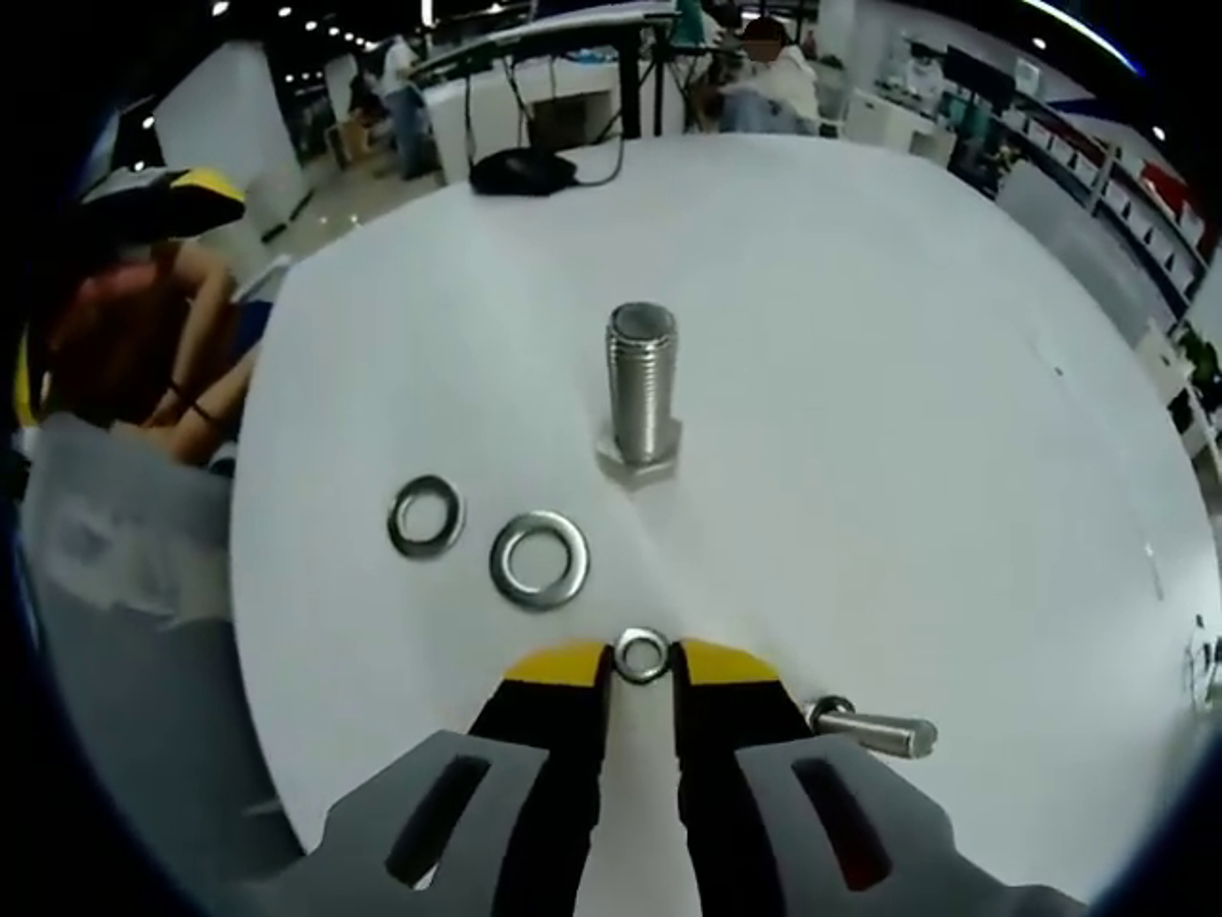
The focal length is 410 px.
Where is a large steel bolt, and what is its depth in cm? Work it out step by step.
Pixel: (642, 392)
Edges: (610, 386), (673, 386)
Size in pixels = 673 - 610 = 63 px
True size ≈ 1.8 cm
Distance from the camera = focal length * true size / size in pixels = 410 * 1.8 / 63 = 11.7 cm
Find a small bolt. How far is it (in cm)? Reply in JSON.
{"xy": [869, 726], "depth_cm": 7.5}
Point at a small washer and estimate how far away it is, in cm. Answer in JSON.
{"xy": [642, 656], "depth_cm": 12.3}
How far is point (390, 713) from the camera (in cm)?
11.1
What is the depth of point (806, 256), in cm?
23.2
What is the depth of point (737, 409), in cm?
16.9
